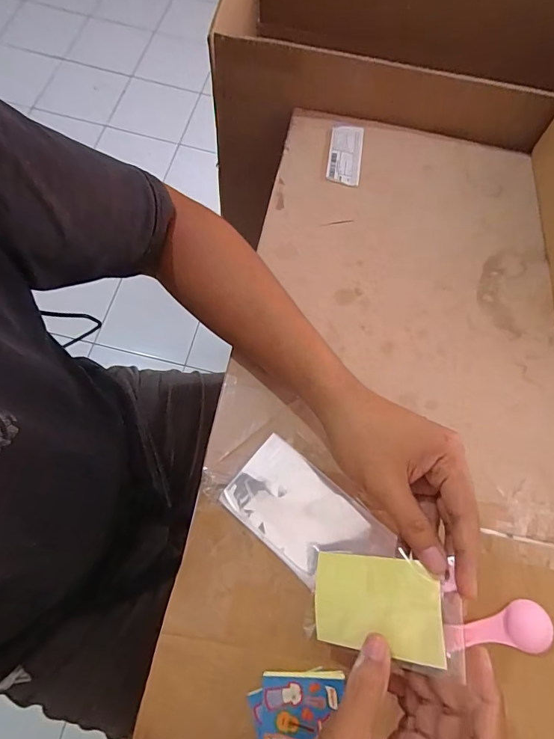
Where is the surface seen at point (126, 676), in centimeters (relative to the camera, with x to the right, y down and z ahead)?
(-17.2, 35.2, 47.8)

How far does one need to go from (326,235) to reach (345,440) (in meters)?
0.256

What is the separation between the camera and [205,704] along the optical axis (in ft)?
1.029

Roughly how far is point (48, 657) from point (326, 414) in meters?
0.401

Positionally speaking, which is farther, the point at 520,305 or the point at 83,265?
the point at 520,305

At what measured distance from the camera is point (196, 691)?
31.6 cm

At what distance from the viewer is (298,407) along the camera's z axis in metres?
0.389

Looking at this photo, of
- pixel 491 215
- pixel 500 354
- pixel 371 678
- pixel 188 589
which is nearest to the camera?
pixel 371 678

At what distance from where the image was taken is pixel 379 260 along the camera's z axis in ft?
1.483

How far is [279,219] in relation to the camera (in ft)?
1.542

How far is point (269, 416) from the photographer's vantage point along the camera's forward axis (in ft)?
1.238

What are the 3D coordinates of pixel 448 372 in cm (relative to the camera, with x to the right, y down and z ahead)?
(17.0, 0.3, 41.1)

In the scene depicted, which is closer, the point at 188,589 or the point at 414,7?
the point at 188,589

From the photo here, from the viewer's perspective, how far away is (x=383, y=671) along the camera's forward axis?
0.257 metres

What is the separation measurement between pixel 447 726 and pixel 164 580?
367 millimetres

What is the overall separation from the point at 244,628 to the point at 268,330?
0.239 meters

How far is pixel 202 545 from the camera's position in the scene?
35.2cm

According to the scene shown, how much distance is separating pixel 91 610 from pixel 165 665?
0.175 m

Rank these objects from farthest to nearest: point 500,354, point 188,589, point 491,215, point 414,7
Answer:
point 414,7 → point 491,215 → point 500,354 → point 188,589

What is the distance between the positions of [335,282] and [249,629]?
32.7 cm

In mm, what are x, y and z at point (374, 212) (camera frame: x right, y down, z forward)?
(113, -181, 479)

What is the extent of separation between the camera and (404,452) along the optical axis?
28.2 cm

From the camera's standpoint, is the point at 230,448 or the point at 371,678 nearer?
the point at 371,678
